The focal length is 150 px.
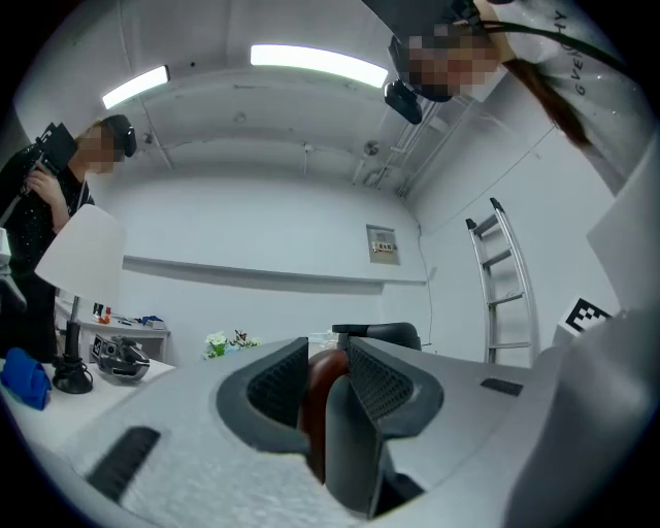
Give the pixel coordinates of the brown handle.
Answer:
[321, 387]

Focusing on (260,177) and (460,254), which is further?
(260,177)

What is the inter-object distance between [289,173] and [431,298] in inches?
107.17

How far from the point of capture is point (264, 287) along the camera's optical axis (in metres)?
1.582

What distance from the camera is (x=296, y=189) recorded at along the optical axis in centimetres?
203.2

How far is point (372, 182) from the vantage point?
2.406 meters

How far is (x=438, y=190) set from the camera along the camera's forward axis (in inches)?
75.04

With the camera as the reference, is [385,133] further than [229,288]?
Yes

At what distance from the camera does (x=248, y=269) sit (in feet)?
4.913

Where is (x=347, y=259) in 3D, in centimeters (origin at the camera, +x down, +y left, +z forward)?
(-4.4, -20.2, 181.8)

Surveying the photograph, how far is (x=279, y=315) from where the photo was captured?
4.996 feet

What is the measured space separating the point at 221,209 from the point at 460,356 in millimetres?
3291

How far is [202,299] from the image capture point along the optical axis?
1.356m

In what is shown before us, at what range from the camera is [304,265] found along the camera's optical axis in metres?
1.661

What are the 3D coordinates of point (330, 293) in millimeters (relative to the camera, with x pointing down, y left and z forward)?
(344, -8, 1741)

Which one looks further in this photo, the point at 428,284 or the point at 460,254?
the point at 428,284

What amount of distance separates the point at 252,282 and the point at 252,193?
1.177m

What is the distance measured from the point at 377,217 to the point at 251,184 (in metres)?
1.882
